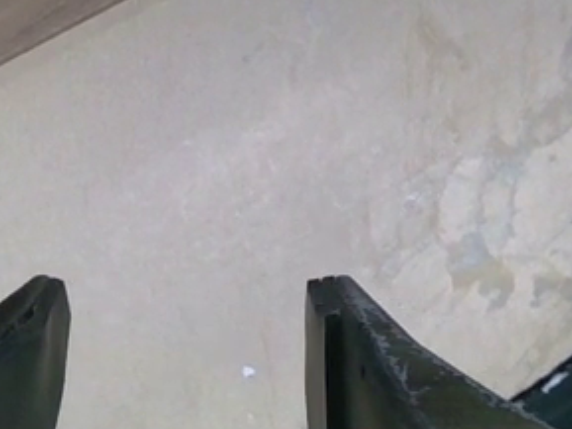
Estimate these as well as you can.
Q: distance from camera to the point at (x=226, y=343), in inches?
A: 14.9
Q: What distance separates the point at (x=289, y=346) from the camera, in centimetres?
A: 39.4
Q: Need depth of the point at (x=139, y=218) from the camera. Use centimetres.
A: 35.0
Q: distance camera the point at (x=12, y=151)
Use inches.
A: 12.7
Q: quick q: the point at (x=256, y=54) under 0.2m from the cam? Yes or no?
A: no
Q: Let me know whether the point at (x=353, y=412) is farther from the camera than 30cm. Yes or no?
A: no
